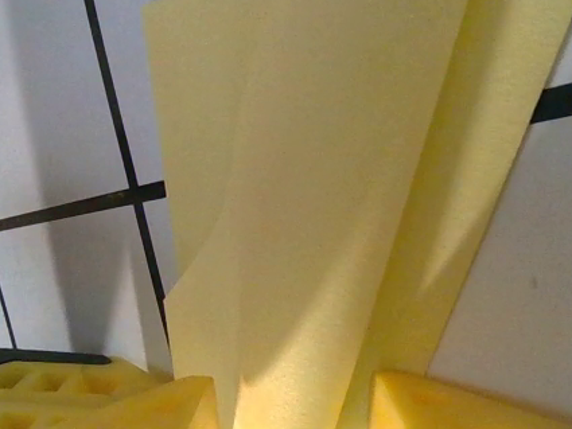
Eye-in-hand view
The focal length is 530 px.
**Question:** Judging from the image, how far is the spot at (273, 170) from the folded paper seen at (347, 145)?
**Answer:** 1.6 cm

**Question:** distance from camera to the folded paper seen at (347, 145)?
**Answer:** 8.2 cm

**Question:** How far would I have to move to get from the spot at (447, 266) to the spot at (90, 135) in a straight line?
**Answer:** 9.6 cm

**Question:** quick q: the spot at (144, 262) farther from cam than the spot at (273, 170)? Write 1 for yes and 0 for no.
**Answer:** 1

